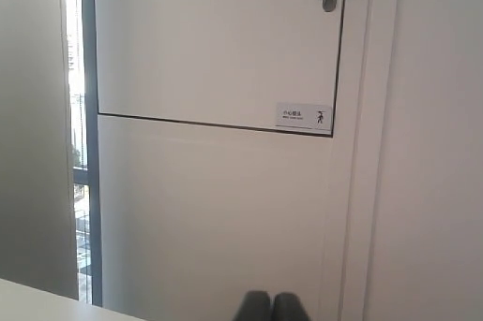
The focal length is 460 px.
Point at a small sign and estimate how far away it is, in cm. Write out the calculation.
Position in the image: (294, 116)
Edge pixels: (276, 115), (332, 120)
Size in the image = √((332 − 276)² + (120 − 115)²) = 56 px
Actual size ≈ 15.1 cm
Distance = focal length × actual size ÷ size in the image = 460 × 15.1 ÷ 56 = 124.0 cm
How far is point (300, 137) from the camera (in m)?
1.189
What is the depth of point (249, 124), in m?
1.260
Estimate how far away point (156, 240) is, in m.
1.519
